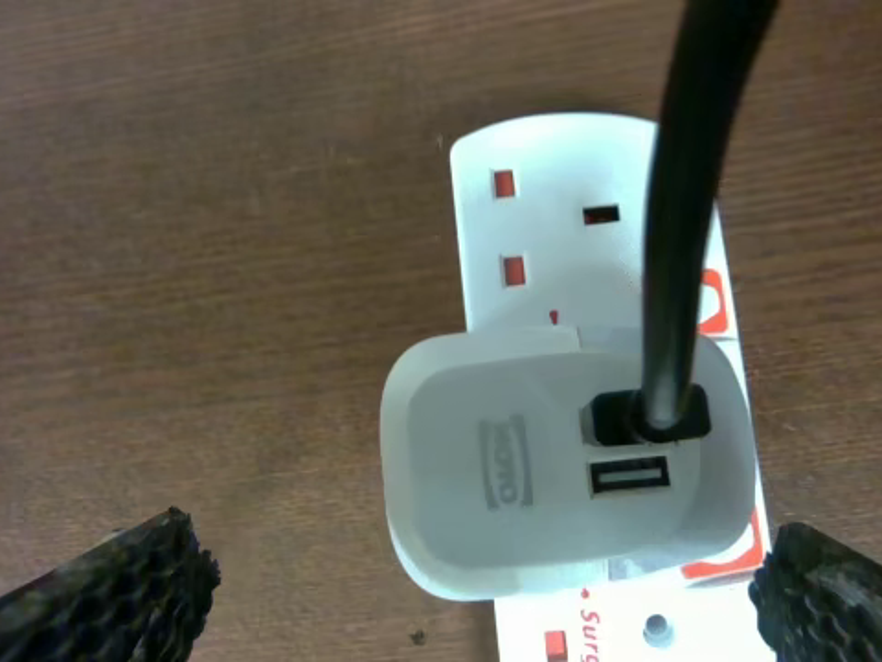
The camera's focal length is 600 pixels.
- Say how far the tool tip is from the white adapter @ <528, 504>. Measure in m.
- approx 0.018 metres
